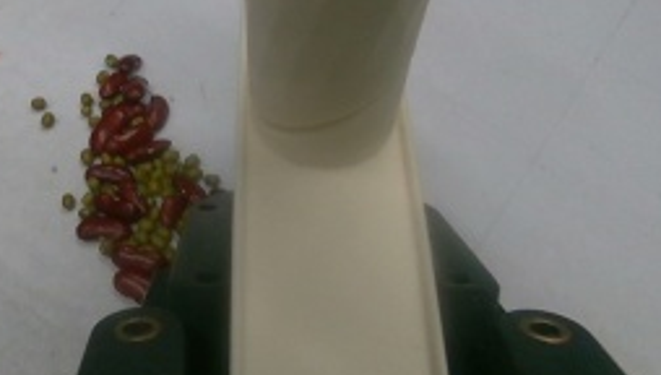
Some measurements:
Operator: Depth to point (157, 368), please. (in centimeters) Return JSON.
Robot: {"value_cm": 6.2}
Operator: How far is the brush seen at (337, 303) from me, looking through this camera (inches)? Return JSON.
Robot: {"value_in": 3.1}
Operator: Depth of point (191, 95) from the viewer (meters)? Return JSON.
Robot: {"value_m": 0.202}
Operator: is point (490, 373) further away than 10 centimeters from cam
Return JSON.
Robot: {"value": false}
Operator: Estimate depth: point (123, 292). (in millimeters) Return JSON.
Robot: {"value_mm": 153}
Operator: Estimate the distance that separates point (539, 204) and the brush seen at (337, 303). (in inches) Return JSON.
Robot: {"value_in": 5.6}
